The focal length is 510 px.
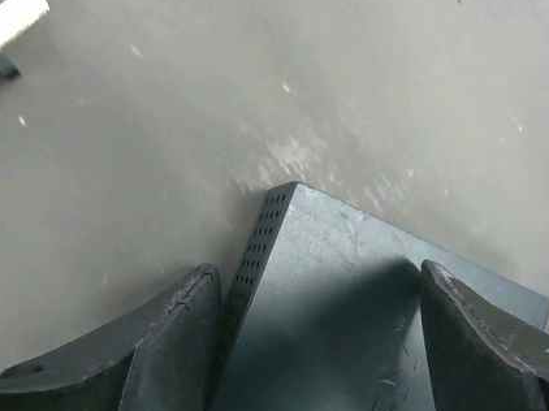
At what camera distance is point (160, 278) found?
5.91 inches

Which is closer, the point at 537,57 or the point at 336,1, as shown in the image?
the point at 336,1

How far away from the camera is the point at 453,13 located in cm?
18.8

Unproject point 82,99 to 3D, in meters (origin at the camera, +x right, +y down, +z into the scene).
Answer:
(-0.053, -0.030, 0.146)

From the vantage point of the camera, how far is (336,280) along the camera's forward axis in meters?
0.139

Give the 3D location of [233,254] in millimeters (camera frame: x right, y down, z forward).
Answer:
(-12, 15, 157)

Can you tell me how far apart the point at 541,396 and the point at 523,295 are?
0.110m

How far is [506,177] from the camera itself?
0.192 meters

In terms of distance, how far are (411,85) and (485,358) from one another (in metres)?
0.120

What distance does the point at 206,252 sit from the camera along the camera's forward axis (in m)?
0.155

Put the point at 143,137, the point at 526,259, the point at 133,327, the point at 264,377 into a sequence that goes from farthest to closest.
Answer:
the point at 526,259 → the point at 143,137 → the point at 264,377 → the point at 133,327

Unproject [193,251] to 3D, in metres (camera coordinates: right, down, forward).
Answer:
(-0.024, 0.014, 0.154)

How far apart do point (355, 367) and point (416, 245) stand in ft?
0.130

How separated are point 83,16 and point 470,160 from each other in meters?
0.138

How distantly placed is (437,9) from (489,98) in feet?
0.128

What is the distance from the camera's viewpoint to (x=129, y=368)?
82mm

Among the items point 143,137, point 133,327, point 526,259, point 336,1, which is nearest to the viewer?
point 133,327

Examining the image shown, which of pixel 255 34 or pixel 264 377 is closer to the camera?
pixel 264 377

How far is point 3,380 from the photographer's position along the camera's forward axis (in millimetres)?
73

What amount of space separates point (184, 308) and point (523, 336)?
0.225 ft

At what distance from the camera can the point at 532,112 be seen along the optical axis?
7.77 inches

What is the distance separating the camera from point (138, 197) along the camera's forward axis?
0.491ft

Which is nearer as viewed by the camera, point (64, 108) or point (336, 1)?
point (64, 108)
